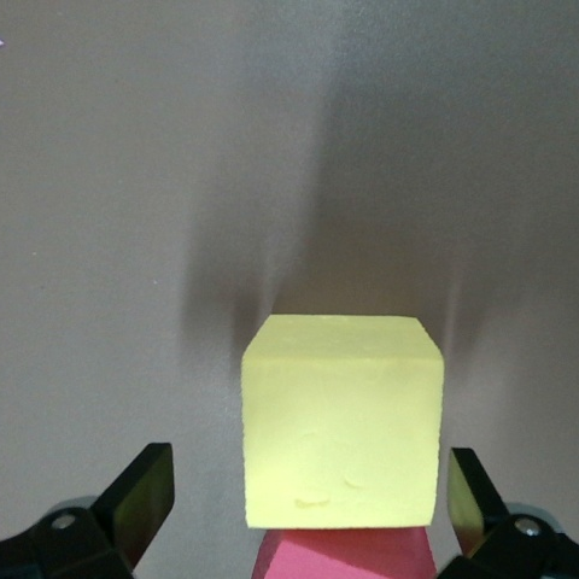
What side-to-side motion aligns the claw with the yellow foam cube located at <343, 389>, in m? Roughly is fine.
right by 0.01
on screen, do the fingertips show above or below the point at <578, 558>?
above
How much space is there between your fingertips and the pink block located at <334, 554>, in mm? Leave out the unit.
28
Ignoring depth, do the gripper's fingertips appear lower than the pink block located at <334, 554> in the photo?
no
